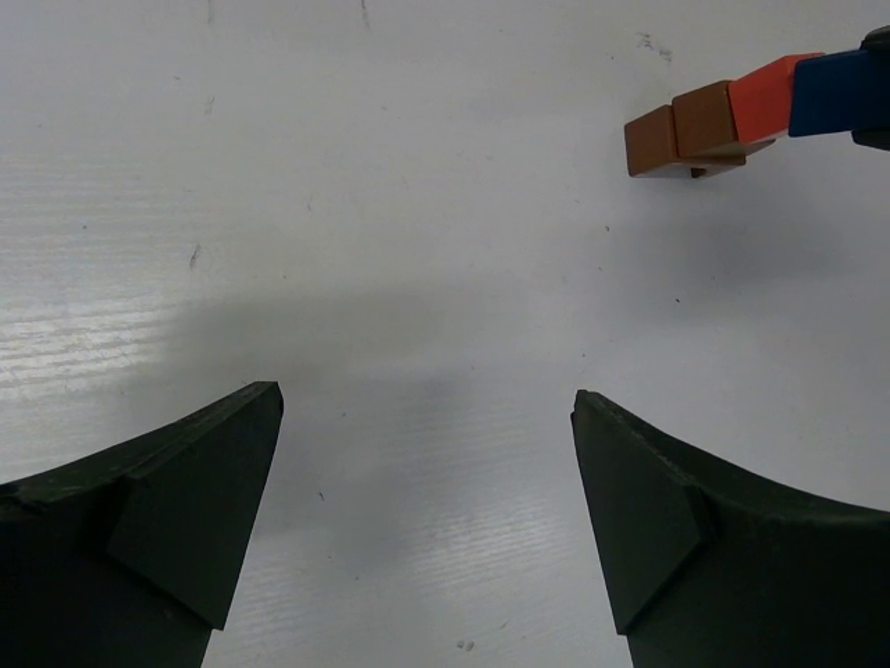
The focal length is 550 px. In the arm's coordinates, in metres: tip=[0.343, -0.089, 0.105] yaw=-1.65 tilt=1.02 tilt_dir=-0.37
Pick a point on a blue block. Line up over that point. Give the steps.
Blue block: pixel (842, 89)
Going straight down, the gripper lands at: (339, 391)
Offset right in the picture ≈ 0.170 m
Offset up in the picture ≈ 0.120 m
Picture right, in the arm's axes = (cos(yaw), sin(yaw)) = (cos(-1.65), sin(-1.65)) = (-0.079, -0.997)
Picture up, in the arm's axes = (-sin(yaw), cos(yaw)) = (0.997, -0.079)
Move = offset right × picture right + offset up × picture up = 0.170 × (-0.079, -0.997) + 0.120 × (0.997, -0.079) = (0.106, -0.179) m
Target = tip + move = (0.343, -0.089) + (0.106, -0.179) = (0.449, -0.268) m
Length of the move = √(0.106² + (-0.179)²) = 0.208 m
Lined up to begin with (within 0.02 m)? 0.208 ≥ 0.02, so no
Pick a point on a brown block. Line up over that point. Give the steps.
Brown block: pixel (702, 112)
Going straight down, the gripper lands at: (339, 391)
Offset right in the picture ≈ 0.164 m
Offset up in the picture ≈ 0.136 m
Picture right, in the arm's axes = (cos(yaw), sin(yaw)) = (cos(-1.65), sin(-1.65)) = (-0.079, -0.997)
Picture up, in the arm's axes = (-sin(yaw), cos(yaw)) = (0.997, -0.079)
Move = offset right × picture right + offset up × picture up = 0.164 × (-0.079, -0.997) + 0.136 × (0.997, -0.079) = (0.123, -0.174) m
Target = tip + move = (0.343, -0.089) + (0.123, -0.174) = (0.466, -0.263) m
Length of the move = √(0.123² + (-0.174)²) = 0.213 m
Lined up to begin with (within 0.02 m)? 0.213 ≥ 0.02, so no
